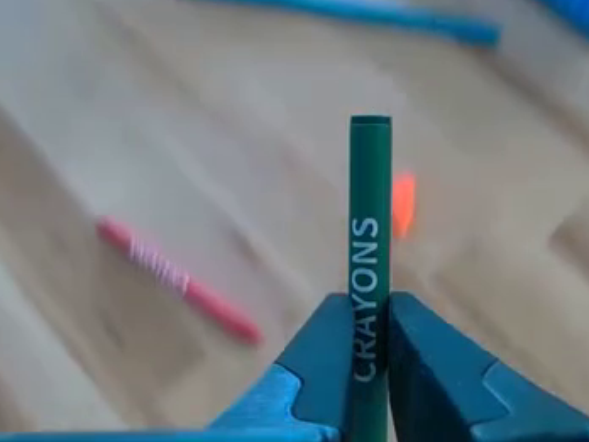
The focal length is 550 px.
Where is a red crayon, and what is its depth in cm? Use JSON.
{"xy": [173, 278], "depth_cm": 23.3}
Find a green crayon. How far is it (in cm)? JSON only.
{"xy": [369, 127], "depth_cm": 9.8}
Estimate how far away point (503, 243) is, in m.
0.232
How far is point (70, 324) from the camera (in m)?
0.229
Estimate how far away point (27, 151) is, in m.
0.252
